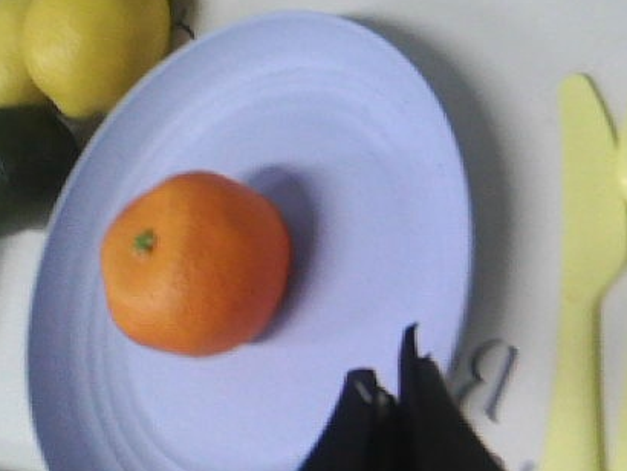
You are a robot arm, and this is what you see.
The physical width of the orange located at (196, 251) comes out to 6.7 centimetres.
